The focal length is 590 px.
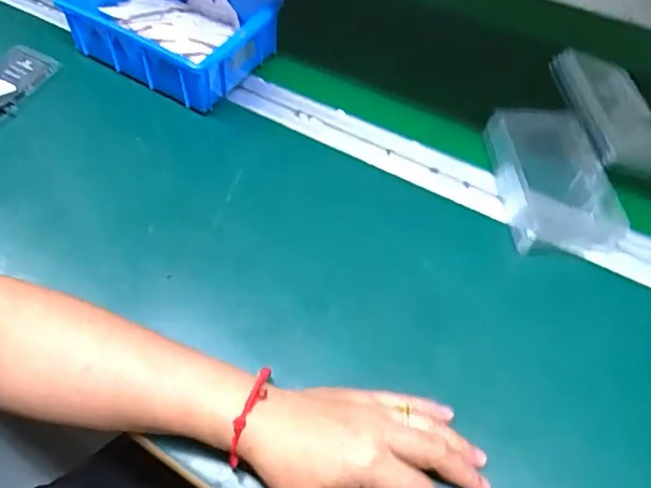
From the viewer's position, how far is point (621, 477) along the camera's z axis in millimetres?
411

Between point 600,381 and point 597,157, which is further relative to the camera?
point 597,157

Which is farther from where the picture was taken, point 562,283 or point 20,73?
point 20,73

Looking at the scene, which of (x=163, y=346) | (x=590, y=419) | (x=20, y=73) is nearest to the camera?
(x=163, y=346)

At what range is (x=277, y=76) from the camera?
59.8 centimetres

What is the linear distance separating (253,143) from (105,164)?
14.2cm

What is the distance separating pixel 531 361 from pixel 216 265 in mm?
248

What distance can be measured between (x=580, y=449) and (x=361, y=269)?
0.627ft

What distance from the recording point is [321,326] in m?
0.46

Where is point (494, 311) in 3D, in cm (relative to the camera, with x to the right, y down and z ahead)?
(12.5, 5.0, 46.5)

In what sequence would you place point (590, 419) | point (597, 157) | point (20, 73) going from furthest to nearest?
point (20, 73) > point (597, 157) > point (590, 419)

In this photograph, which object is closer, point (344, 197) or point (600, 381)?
point (600, 381)

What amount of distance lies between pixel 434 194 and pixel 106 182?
0.30 m

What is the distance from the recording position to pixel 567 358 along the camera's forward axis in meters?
0.45

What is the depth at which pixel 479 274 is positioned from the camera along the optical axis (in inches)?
18.70

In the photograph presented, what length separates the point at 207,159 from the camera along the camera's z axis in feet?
1.74

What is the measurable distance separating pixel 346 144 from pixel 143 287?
0.743 ft

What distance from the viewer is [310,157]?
21.08 inches

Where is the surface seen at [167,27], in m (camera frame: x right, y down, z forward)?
(-0.166, -0.228, 0.594)

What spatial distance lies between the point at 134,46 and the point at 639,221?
18.59 inches

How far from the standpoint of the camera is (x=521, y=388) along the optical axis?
0.45 meters

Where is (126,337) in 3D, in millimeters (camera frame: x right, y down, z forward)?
(-135, 63, 389)

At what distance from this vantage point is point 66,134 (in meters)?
0.55
